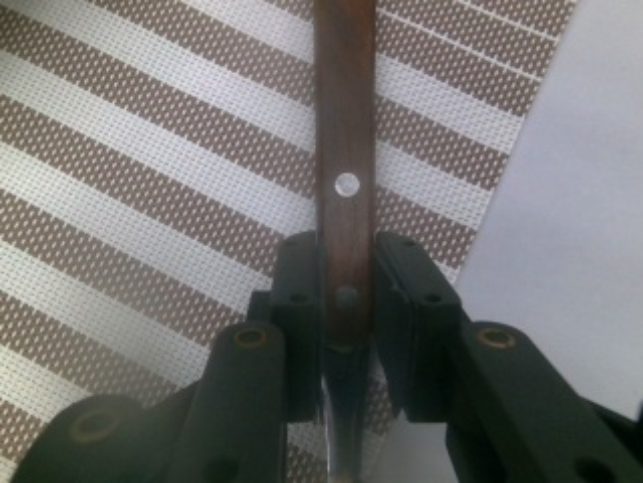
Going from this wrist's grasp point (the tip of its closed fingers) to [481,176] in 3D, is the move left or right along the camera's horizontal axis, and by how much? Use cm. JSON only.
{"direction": "right", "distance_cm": 3.7}

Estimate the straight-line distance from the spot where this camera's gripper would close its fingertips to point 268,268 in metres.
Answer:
0.019

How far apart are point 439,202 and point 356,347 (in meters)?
0.048

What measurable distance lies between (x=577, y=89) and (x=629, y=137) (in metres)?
0.019

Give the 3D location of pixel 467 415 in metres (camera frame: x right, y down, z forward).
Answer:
(0.022, 0.026, 0.065)

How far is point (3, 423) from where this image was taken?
10.3 cm

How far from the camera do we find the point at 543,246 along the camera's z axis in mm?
114

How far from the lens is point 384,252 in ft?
0.283

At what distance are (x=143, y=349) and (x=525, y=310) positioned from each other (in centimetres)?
9.6

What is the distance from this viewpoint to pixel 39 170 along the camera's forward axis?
4.39 inches

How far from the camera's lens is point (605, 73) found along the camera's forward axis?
12.1cm

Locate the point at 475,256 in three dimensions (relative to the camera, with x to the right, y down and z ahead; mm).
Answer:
(39, 4, 113)

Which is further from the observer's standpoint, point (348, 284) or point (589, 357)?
point (589, 357)

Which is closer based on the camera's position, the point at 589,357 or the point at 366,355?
the point at 366,355

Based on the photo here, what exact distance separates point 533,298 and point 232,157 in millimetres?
85

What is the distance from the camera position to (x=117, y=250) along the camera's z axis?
0.359 feet

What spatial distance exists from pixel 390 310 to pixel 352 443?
0.031m

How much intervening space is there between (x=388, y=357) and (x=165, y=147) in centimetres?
7.7

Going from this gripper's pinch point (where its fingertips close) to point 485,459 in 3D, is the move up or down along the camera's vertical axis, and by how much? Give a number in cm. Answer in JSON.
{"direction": "down", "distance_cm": 2.4}

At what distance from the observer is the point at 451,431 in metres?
0.072

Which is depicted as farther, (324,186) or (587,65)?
(587,65)

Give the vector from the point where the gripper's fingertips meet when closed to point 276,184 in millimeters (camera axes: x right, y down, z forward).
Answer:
(-17, -21, 1)

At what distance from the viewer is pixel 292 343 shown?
0.072 m

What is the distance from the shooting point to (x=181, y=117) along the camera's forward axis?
115mm

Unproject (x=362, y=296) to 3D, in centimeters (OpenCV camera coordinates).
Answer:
(0.8, 1.1, 8.7)
